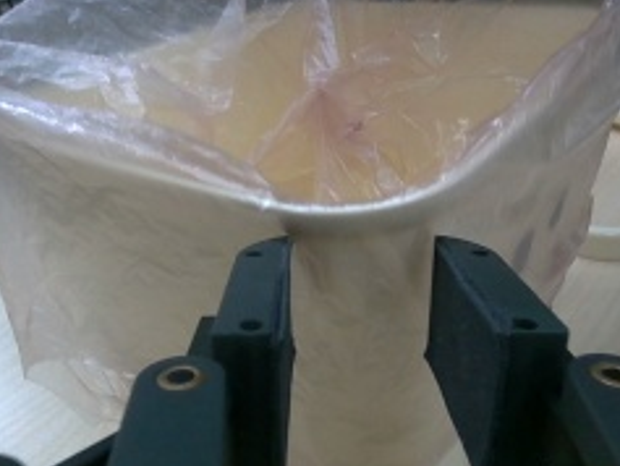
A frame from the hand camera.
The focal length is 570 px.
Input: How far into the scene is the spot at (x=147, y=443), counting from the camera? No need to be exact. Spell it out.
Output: Six centimetres.
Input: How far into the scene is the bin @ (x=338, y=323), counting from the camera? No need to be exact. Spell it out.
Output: Twelve centimetres.
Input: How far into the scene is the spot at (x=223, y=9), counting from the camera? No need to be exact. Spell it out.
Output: Twenty-four centimetres.
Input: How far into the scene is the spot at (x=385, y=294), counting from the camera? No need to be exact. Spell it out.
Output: Eleven centimetres.
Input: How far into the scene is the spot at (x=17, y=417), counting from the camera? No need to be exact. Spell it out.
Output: Twenty-six centimetres.
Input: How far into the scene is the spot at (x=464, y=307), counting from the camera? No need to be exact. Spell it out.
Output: Nine centimetres.
